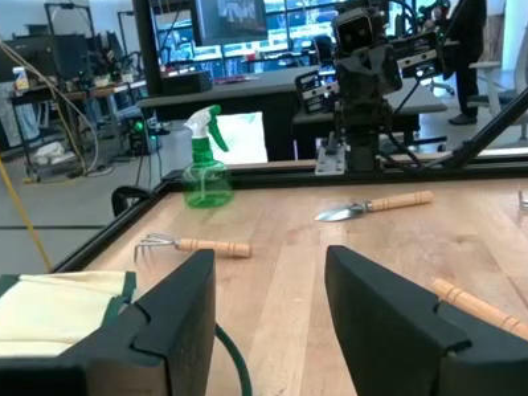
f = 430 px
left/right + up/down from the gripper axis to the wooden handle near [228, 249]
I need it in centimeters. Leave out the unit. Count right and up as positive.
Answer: -1.0, -19.9
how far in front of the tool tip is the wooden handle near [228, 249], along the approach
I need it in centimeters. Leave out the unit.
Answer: 37.7
